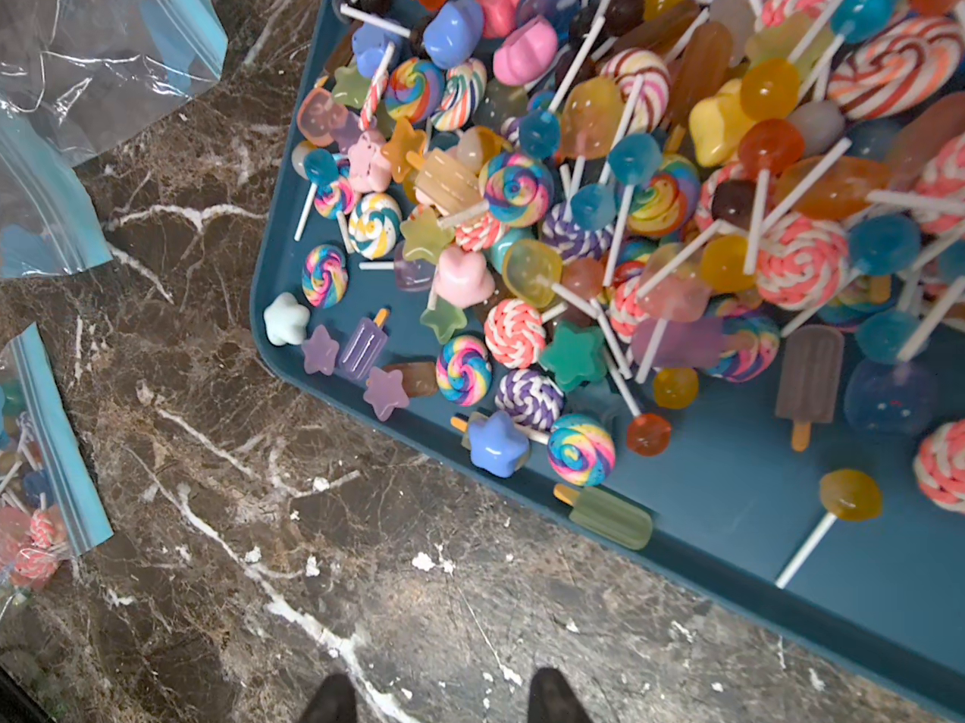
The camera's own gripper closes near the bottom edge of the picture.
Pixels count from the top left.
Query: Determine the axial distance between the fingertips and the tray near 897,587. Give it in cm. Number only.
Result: 5.3
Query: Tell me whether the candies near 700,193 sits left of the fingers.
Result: no
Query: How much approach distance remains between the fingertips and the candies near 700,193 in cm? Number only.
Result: 10.3
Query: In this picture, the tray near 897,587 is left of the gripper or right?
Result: right
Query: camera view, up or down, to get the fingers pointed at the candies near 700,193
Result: up
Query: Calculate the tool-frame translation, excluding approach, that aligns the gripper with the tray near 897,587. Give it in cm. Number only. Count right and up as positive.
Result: [13.6, -2.5]
